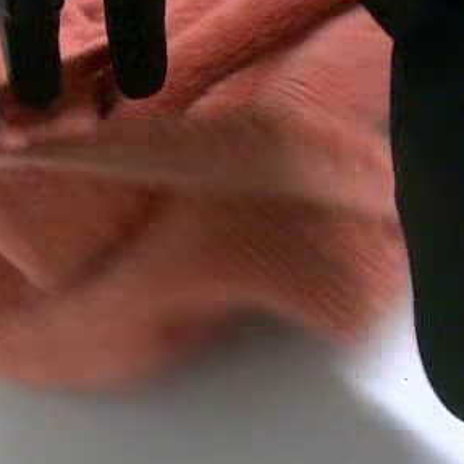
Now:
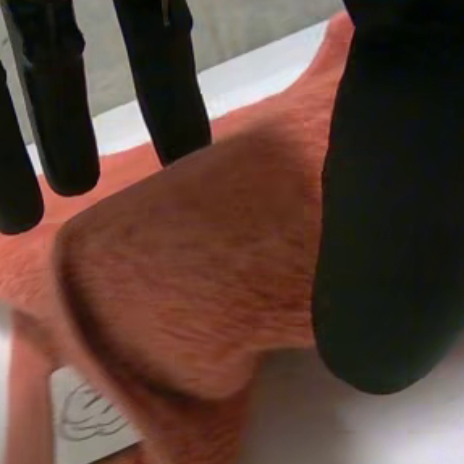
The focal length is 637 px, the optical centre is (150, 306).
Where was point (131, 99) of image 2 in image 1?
out of view
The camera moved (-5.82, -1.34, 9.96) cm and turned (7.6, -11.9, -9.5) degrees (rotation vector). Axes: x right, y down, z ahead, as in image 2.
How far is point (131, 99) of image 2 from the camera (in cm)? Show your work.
Match in image 1: out of view, so can't triangulate
Depth ≈ 66.1 cm
